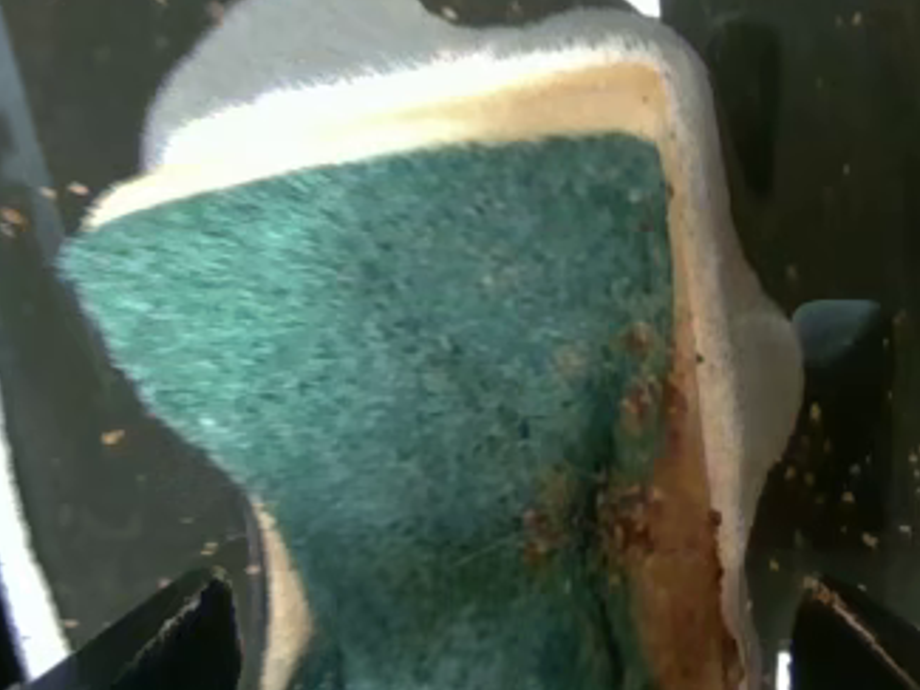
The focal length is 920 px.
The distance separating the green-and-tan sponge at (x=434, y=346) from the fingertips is 35 mm.
